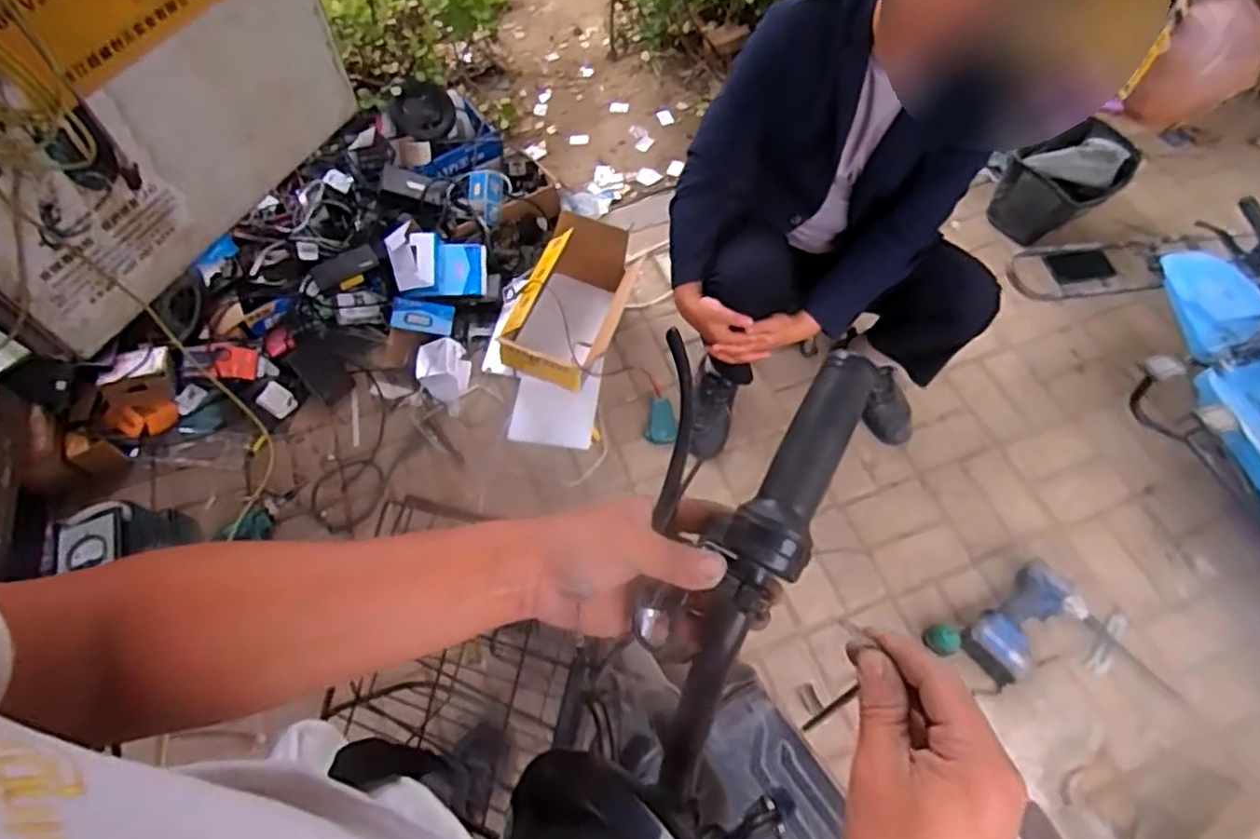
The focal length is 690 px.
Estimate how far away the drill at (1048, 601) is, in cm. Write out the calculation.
Endpoints: (1033, 560), (1184, 705)
Physical size ≈ 36.5 cm
Size in pixels = √((1184 - 1033)² + (705 - 560)²) = 209 px
Distance from the camera = focal length · physical size / size in pixels = 690 · 36.5 / 209 = 120.5 cm
